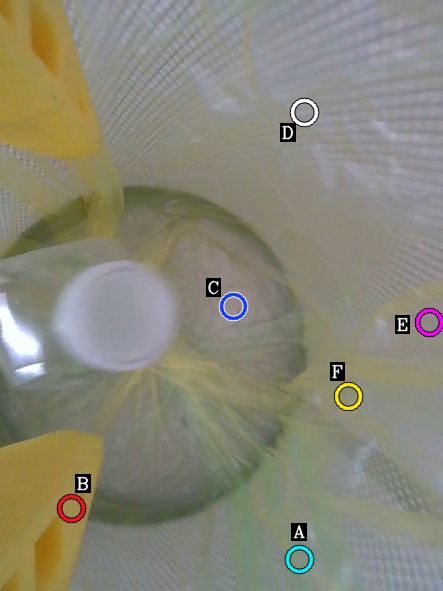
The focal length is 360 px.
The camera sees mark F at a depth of 6.2 inches.
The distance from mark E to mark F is 2.5 inches.
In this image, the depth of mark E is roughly 4.2 inches.
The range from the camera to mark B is 2.8 inches.
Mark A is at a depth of 5.6 inches.
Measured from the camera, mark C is 9.7 inches away.
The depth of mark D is 4.4 inches.
